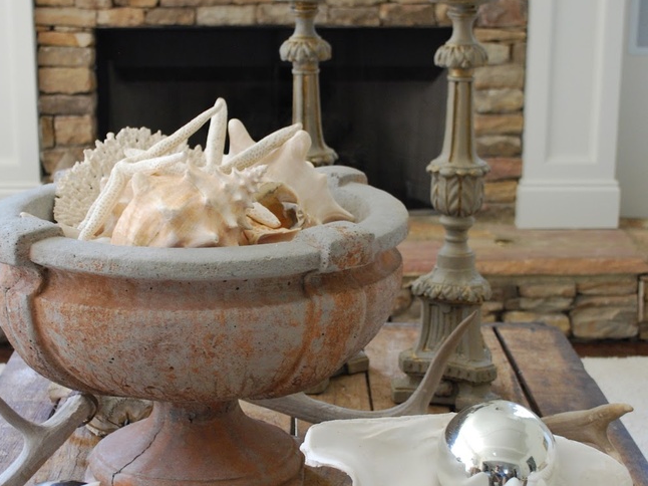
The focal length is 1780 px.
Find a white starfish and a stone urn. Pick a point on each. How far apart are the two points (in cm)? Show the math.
White starfish: pixel (176, 161), depth ≈ 154.8 cm
Stone urn: pixel (196, 349), depth ≈ 149.4 cm
Difference across the image ≈ 16.3 cm
Depth difference = 154.8 - 149.4 = 5.4 cm
Distance = sqrt(difference across the image^2 + depth difference^2) = sqrt(16.3^2 + 5.4^2) = 17.2 cm
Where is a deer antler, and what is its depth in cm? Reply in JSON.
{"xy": [425, 392], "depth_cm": 174.9}
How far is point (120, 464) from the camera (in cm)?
166.0
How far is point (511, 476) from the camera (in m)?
1.389
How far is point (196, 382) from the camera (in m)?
1.520
